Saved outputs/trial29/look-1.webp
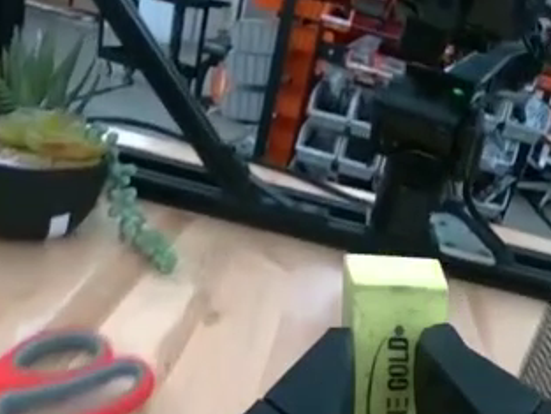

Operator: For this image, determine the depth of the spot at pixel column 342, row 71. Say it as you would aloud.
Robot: Two hundred eight centimetres.
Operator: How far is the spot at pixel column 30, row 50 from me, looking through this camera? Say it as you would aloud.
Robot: Forty-three centimetres.
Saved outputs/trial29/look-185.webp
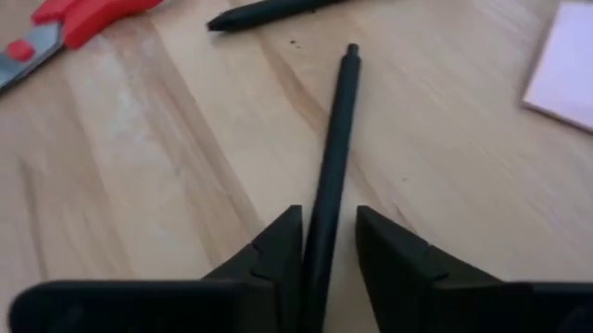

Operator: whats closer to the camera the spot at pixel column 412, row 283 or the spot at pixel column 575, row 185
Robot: The spot at pixel column 412, row 283.
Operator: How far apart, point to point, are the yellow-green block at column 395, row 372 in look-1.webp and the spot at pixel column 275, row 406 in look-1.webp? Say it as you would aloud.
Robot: Four centimetres.
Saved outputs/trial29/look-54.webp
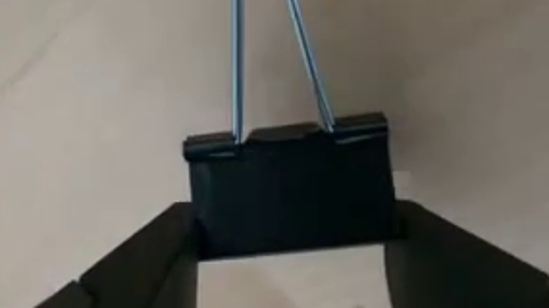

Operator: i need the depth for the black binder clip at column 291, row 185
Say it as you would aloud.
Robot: Ten centimetres.
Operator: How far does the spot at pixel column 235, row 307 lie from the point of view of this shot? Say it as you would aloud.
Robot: Fifteen centimetres.
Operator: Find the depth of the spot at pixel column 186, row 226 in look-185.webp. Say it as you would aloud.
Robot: Eleven centimetres.
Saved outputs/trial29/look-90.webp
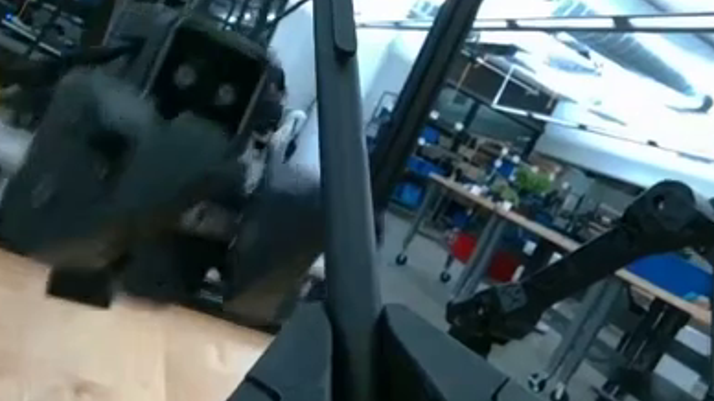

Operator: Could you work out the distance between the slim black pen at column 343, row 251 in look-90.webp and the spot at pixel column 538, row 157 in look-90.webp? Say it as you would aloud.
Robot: Five hundred eighty centimetres.
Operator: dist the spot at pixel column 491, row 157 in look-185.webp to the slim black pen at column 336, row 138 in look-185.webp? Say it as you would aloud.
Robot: Six centimetres.
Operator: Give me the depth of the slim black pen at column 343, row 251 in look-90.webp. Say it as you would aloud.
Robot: Ten centimetres.
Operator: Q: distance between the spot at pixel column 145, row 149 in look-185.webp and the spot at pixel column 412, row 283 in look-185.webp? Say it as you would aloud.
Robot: Eleven centimetres.
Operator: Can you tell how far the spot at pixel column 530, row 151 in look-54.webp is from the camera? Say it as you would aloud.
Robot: Ten centimetres.
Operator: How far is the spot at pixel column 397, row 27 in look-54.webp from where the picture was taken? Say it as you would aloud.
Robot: Ten centimetres.
